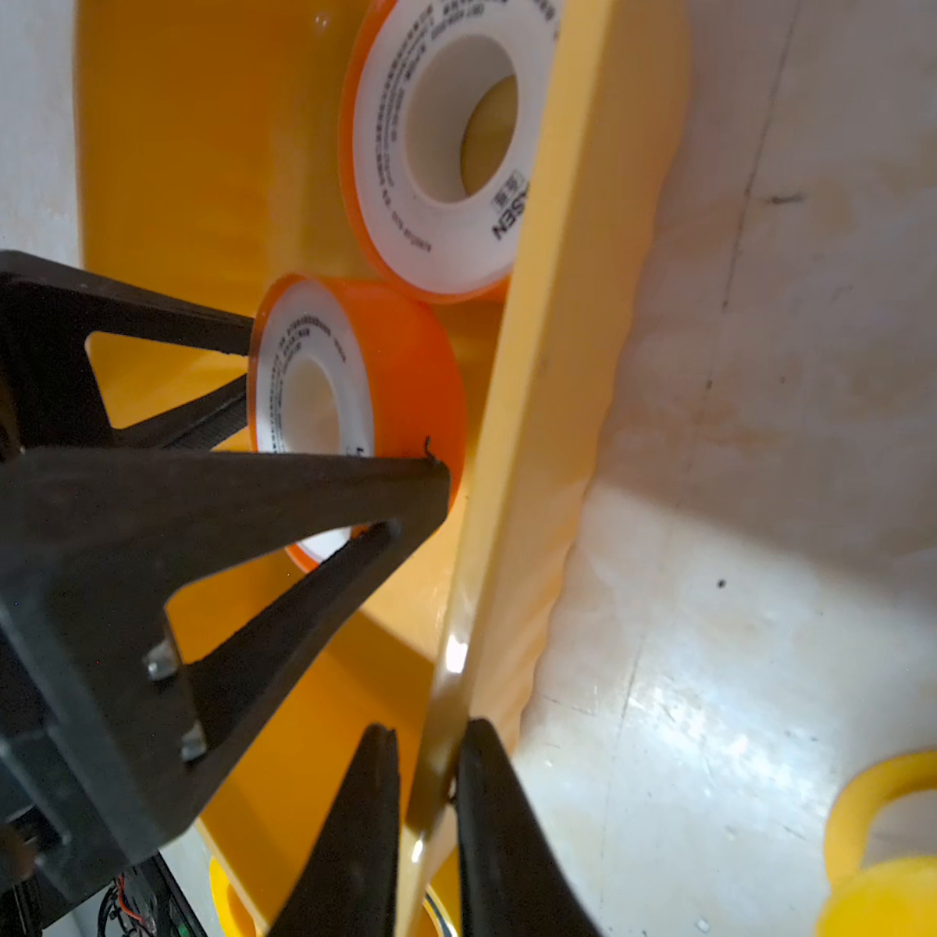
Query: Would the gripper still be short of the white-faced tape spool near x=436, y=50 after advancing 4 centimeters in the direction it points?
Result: yes
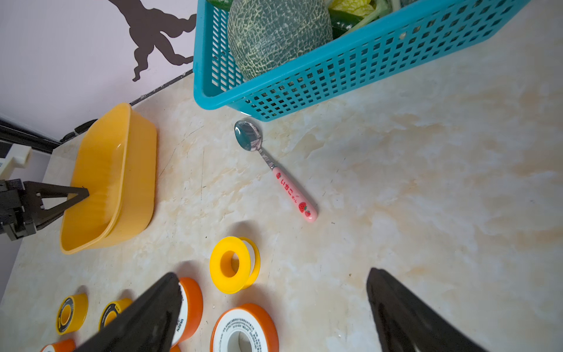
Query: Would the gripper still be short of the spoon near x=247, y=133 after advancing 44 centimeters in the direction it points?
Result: no
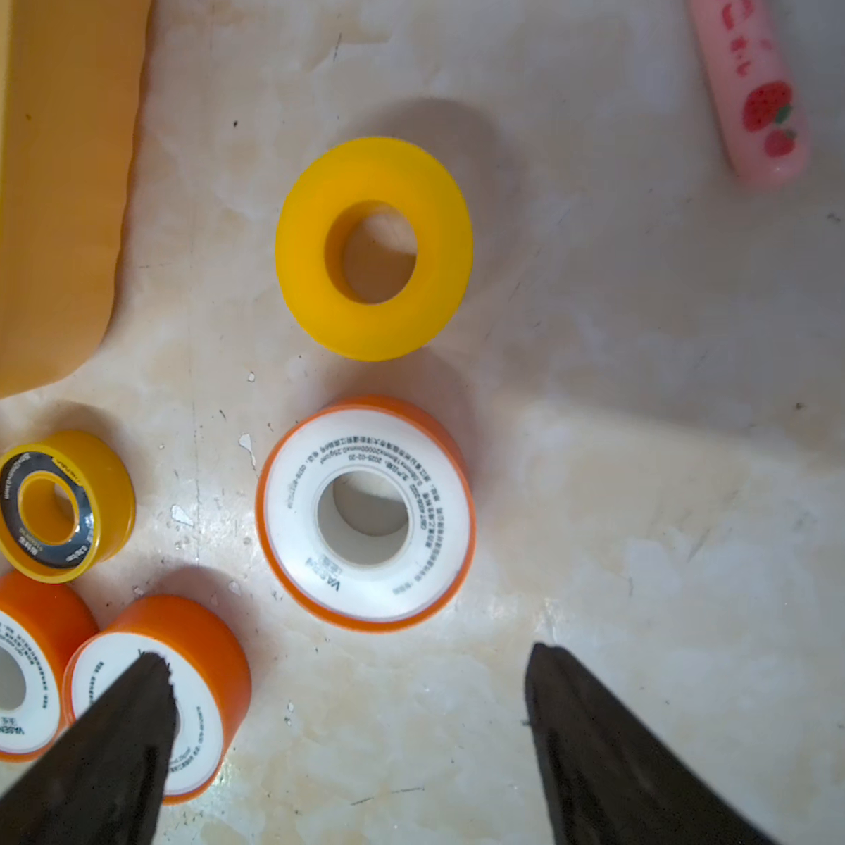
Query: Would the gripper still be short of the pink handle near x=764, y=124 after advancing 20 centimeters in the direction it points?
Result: no
